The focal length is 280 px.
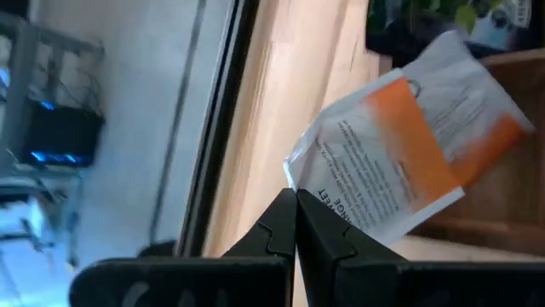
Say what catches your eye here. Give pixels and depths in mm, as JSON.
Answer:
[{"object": "white-orange sachet", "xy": [409, 158], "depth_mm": 119}]

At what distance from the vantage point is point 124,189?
6.853 ft

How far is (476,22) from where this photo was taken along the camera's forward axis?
12.3 centimetres

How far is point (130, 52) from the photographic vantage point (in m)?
2.21

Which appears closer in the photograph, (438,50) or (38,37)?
(438,50)

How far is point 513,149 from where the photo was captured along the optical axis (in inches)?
5.93

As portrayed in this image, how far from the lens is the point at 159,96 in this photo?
1.92 meters

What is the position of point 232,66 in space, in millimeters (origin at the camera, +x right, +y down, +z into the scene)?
(-41, -89, 273)

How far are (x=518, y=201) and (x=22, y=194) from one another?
3.61 meters

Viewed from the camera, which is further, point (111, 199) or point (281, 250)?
point (111, 199)

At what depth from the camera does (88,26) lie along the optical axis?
2.70m

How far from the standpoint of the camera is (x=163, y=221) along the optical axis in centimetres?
178.3

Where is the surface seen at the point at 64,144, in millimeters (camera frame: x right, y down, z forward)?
(-1682, -91, 2182)

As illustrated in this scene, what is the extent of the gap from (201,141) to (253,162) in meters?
0.06

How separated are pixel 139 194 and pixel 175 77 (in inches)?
34.36

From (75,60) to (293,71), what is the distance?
9.733ft

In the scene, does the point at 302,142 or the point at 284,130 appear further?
the point at 284,130

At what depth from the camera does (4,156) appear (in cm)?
200.8
